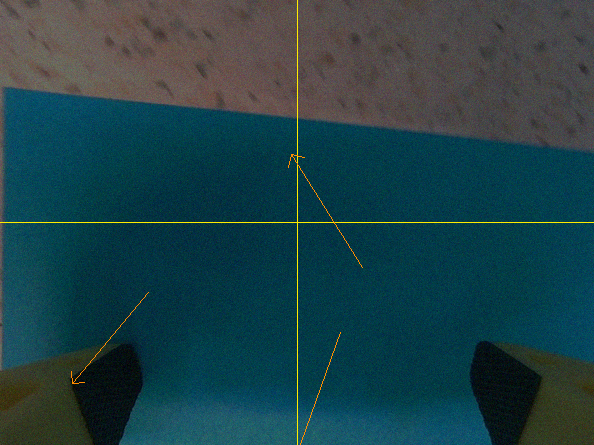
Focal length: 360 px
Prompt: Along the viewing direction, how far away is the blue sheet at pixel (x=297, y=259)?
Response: Roughly 9.5 centimeters from the viewpoint.

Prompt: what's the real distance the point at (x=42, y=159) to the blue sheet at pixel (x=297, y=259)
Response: approx 6.7 centimeters

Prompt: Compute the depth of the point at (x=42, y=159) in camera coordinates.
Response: Roughly 8.7 centimeters from the viewpoint.

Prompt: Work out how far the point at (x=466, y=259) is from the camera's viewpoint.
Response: 10.0 centimeters or so.

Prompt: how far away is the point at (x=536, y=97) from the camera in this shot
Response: Roughly 9.7 centimeters from the viewpoint.

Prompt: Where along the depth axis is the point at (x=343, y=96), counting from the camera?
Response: That's 9.2 centimeters.

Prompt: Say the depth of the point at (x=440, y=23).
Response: Looks like 9.2 centimeters.

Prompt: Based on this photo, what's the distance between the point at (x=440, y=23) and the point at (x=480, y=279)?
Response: 6.9 centimeters

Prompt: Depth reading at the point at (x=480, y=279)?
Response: It's roughly 10.1 centimeters from the lens.

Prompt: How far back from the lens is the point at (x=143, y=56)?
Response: Its depth is about 8.7 centimeters.

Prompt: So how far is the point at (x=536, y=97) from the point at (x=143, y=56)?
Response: Roughly 10.2 centimeters.

